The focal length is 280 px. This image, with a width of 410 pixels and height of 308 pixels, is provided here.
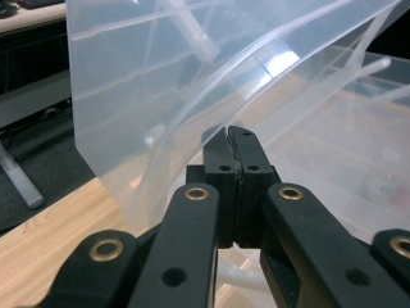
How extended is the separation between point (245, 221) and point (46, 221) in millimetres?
367

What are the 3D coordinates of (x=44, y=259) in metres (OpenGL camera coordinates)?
(-0.190, -0.125, -0.327)

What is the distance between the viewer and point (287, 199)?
0.249 feet

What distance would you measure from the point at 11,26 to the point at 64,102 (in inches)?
41.74

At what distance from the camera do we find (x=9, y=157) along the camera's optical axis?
1.437 m

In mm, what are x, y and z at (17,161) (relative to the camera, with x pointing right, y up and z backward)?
(-1059, -40, -1564)

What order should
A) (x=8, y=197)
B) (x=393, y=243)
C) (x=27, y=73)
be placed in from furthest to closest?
(x=27, y=73) > (x=8, y=197) > (x=393, y=243)

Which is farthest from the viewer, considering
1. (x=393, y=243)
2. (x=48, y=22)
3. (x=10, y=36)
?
(x=48, y=22)

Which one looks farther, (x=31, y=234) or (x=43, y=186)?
(x=43, y=186)

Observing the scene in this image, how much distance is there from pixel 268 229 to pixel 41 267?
0.333 meters

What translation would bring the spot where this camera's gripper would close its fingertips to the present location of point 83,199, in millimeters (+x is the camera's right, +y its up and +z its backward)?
(-184, -63, -288)

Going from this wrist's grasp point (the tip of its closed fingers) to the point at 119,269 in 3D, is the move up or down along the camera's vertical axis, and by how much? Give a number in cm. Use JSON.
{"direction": "down", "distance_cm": 2.0}

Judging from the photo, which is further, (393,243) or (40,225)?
(40,225)

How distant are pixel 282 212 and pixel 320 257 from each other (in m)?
0.017

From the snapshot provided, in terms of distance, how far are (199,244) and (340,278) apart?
28 millimetres

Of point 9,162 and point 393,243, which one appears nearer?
point 393,243

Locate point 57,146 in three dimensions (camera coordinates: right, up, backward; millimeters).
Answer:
(-875, 41, -1643)

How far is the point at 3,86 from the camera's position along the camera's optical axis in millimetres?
1535

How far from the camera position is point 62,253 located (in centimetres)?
33.2

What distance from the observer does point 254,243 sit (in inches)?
3.64

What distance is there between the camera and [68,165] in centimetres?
150.0

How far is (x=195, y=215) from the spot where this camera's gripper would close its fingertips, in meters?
0.046

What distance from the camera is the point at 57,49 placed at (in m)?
1.781

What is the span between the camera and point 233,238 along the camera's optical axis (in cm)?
9.4

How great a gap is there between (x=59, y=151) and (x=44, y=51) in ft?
2.121

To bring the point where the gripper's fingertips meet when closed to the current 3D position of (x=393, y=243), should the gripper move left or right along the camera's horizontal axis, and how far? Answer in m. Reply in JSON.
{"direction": "right", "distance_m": 0.031}

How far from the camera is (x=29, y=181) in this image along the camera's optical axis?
136.1 cm
